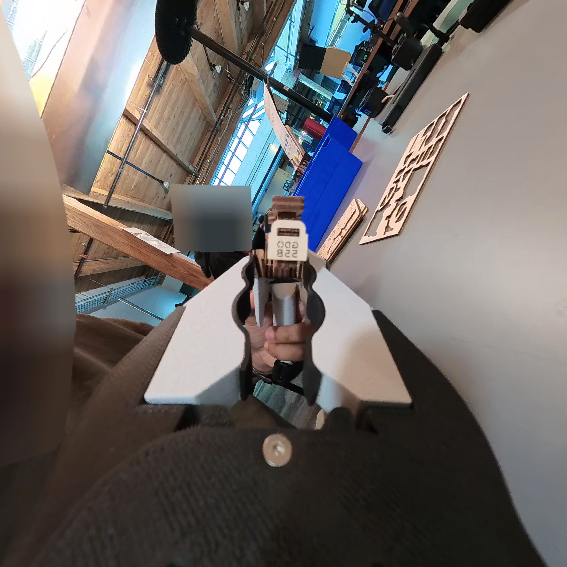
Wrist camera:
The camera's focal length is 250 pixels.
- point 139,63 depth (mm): 1993
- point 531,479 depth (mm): 86
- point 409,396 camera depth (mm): 65
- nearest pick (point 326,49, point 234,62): point 234,62
